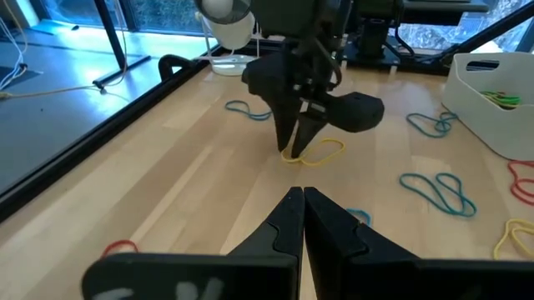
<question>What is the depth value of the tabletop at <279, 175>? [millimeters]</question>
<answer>343 millimeters</answer>
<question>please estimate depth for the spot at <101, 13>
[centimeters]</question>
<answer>253.7 centimeters</answer>
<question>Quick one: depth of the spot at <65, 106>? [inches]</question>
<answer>89.6 inches</answer>
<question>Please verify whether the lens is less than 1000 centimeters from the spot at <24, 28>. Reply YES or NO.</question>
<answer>YES</answer>
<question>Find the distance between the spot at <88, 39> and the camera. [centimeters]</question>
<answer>362.2 centimeters</answer>
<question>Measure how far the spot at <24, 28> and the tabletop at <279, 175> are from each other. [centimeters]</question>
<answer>544.6 centimeters</answer>
